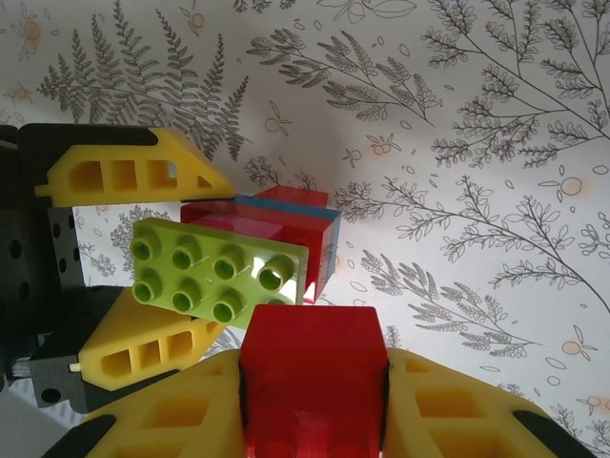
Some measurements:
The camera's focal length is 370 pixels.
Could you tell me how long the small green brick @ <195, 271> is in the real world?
roughly 6.1 centimeters
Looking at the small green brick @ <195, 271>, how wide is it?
roughly 3.3 centimeters
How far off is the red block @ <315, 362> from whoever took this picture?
roughly 8.0 centimeters
